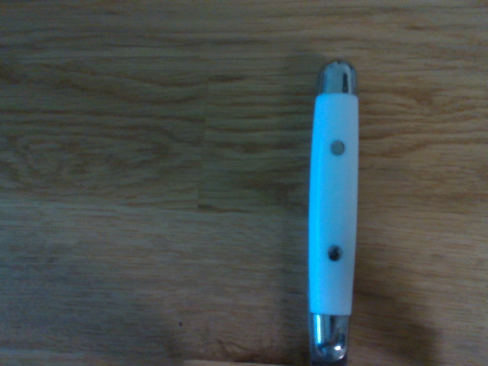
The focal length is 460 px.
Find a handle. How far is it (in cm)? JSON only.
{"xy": [334, 213], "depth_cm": 14.2}
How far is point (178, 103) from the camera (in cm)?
16.2
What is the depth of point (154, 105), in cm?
16.2
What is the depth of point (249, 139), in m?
0.16
